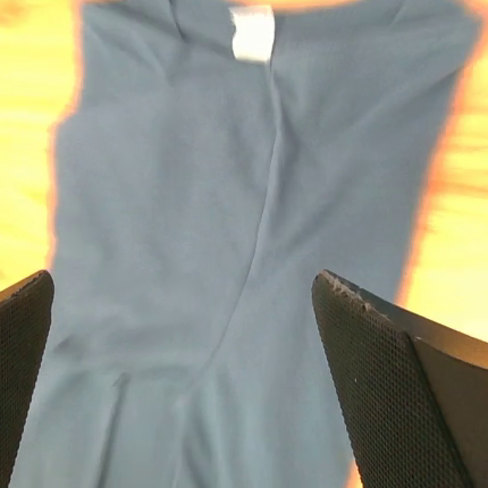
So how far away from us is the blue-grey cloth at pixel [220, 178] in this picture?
Roughly 30.9 cm from the viewpoint.
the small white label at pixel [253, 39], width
Around 2.7 cm across.
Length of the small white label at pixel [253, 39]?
My estimate is 3.8 cm.
